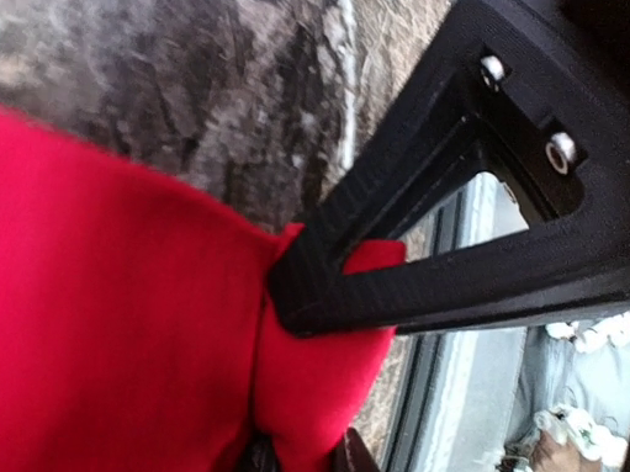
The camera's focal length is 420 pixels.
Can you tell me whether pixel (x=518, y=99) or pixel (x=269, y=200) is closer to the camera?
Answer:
Pixel (x=518, y=99).
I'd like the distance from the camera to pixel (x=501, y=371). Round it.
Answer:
40 cm.
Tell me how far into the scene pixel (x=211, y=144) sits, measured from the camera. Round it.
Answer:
8 cm.
